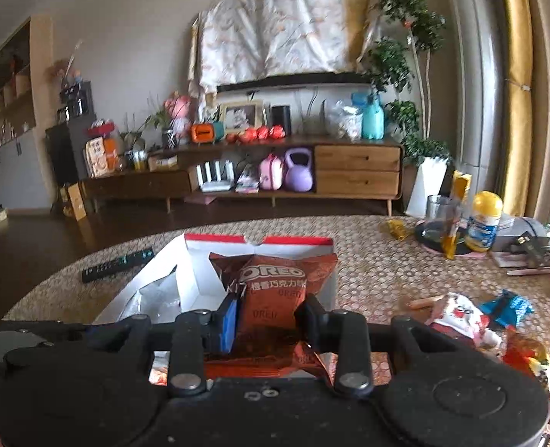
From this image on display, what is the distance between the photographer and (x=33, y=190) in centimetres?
234.4

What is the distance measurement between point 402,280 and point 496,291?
0.564 ft

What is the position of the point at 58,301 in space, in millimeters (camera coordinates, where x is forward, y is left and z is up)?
(412, 410, -143)

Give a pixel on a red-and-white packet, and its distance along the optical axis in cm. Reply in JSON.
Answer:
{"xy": [460, 316], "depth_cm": 28.7}

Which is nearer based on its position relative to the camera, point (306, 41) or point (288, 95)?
point (306, 41)

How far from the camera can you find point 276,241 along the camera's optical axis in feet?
1.167

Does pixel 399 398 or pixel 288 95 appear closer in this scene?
pixel 399 398

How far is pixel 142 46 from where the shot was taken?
5.902ft

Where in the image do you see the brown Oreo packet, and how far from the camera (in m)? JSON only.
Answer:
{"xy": [277, 285], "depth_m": 0.127}

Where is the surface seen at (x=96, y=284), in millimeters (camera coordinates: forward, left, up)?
(459, 338, -114)

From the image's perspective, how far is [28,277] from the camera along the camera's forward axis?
4.463ft

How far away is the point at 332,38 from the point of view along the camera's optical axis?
1472mm

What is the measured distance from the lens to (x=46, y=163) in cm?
222.8

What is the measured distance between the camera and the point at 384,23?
1.338 metres

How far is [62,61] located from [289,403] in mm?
3212

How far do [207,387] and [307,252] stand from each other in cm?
30.1

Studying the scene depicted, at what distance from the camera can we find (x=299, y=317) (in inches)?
4.63

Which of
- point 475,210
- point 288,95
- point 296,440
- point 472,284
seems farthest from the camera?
point 288,95

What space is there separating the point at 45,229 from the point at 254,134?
83.12 inches

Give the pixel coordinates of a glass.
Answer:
[435, 209]

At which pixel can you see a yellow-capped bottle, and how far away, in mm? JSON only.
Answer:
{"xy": [484, 221], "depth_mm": 419}
